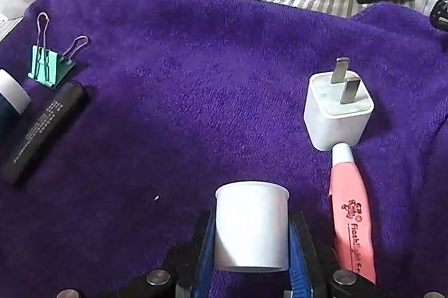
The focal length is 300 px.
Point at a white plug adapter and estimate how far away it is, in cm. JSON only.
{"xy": [338, 108], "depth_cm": 12.5}
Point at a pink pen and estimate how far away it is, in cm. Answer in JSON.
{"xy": [353, 217], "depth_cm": 11.5}
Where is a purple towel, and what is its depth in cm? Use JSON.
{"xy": [197, 105], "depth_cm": 16.4}
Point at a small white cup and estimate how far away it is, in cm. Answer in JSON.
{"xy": [251, 227], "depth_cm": 10.1}
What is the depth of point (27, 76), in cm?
18.8
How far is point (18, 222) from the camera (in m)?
0.129
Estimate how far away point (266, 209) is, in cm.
10.4
